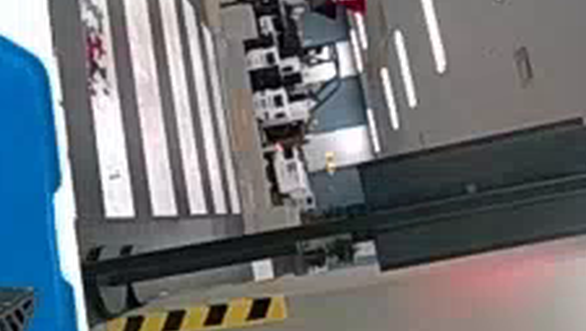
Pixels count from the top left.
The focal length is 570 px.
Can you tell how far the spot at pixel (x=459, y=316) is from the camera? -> 2.38 meters
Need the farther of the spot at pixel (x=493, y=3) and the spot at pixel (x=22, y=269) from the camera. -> The spot at pixel (x=493, y=3)
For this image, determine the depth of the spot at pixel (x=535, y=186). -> 1.67 meters
